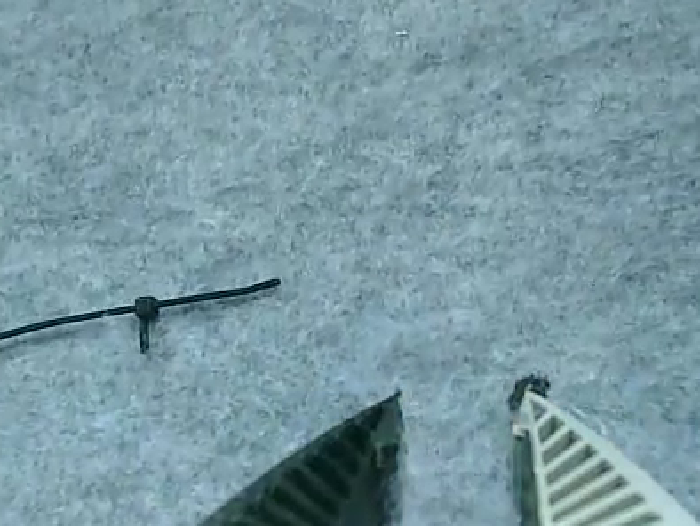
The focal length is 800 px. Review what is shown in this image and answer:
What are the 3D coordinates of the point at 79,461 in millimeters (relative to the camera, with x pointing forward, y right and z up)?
(202, -66, -49)

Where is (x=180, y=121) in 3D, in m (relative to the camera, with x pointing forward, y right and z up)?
(0.214, -0.043, 0.036)

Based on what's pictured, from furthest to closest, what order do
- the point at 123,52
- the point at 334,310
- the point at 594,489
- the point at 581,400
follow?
the point at 123,52
the point at 334,310
the point at 581,400
the point at 594,489

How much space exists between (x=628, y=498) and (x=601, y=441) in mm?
15

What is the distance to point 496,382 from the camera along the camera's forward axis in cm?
17.5

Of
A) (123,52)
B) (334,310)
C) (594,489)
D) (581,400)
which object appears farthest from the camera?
(123,52)

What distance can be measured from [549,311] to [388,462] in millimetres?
65

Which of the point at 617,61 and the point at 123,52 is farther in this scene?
the point at 123,52

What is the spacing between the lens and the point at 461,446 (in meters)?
0.174

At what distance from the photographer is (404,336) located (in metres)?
0.184

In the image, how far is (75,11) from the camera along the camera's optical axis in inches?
9.12

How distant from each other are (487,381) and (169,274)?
84mm

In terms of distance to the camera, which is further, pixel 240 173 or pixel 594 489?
pixel 240 173

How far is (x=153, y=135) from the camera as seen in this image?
216 mm

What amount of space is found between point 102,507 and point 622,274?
134 mm

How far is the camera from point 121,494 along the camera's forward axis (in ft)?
0.644

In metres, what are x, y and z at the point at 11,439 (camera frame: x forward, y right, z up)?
(0.208, -0.084, -0.045)

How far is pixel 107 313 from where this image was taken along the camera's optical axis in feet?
0.674

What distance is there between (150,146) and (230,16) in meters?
0.040

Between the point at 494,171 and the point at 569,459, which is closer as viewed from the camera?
the point at 569,459

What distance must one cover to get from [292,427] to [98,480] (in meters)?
0.051

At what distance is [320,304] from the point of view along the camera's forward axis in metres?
0.192

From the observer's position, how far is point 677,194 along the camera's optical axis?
17.3 centimetres
